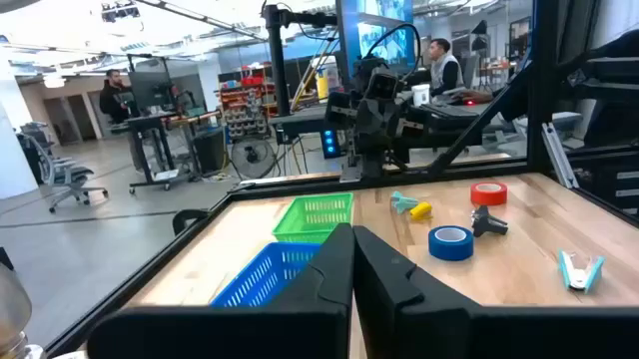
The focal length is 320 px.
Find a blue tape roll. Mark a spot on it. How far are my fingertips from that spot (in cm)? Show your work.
Where the fingertips would meet: at (352, 239), depth ≈ 11.0 cm
Blue tape roll: at (442, 239), depth ≈ 38.3 cm
Ahead = object depth − fingertip depth = 38.3 − 11.0 = 27.3 cm
Right of the fingertips ≈ 13.3 cm
Down from the fingertips ≈ 4.9 cm
Straight-line distance = √(ahead² + right² + down²) = √(27.3² + 13.3² + 4.9²) = 30.8 cm
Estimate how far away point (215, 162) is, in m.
3.54
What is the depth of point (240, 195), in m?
0.66
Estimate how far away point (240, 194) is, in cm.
65.5
